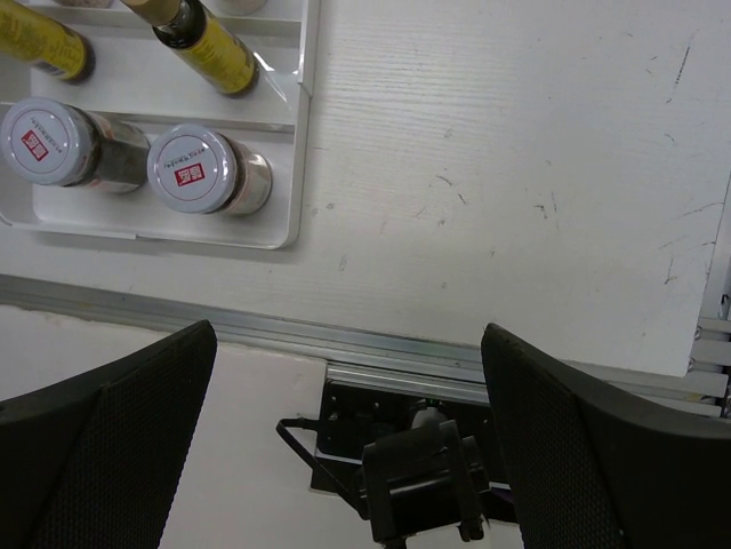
how far away is pixel (319, 430) from the camera in this shot
Roughly 418 millimetres
how far away is pixel (46, 61) from the camera in this shot
Roughly 359 millimetres
how far away is pixel (520, 32) from the camera in this shot
Roughly 367 millimetres
how far away is pixel (600, 416) from the camera in this shot
Roughly 74 millimetres
how far away is pixel (246, 363) from the camera in this shot
Roughly 419 millimetres
how far away is pixel (46, 325) from the camera in this shot
Roughly 436 millimetres
